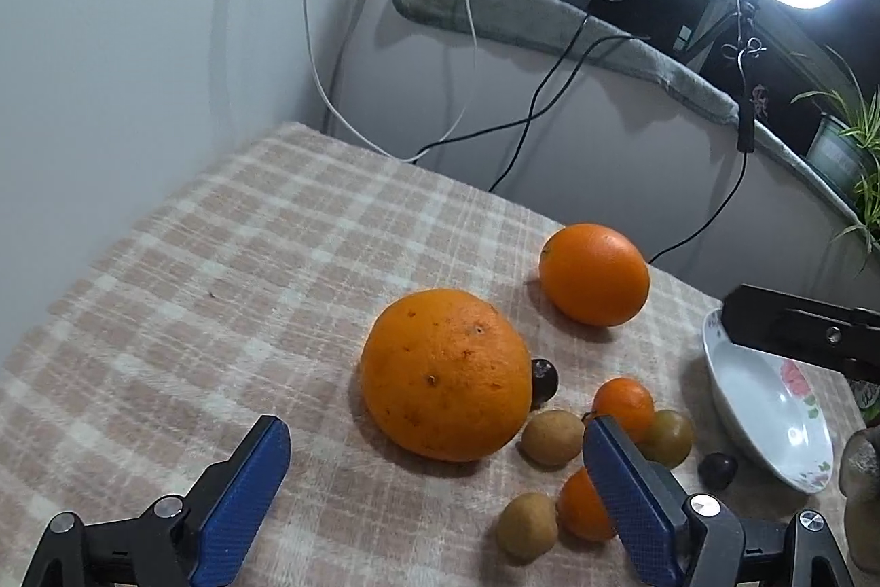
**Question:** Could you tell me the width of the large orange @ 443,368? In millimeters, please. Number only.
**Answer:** 66

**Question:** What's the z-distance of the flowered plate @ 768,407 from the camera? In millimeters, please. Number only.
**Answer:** 268

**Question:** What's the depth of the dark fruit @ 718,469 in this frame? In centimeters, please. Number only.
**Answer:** 19.4

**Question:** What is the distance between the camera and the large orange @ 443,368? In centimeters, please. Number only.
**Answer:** 14.4

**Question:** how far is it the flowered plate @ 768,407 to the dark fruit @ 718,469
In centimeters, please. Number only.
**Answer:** 13.9

